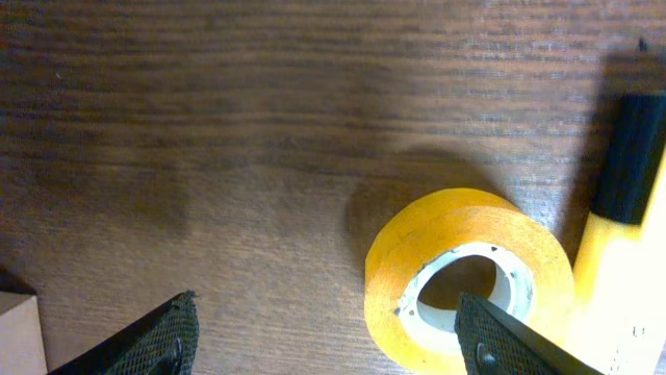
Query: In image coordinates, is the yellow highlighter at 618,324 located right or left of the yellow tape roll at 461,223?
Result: Right
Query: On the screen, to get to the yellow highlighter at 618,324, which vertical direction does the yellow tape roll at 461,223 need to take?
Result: Down
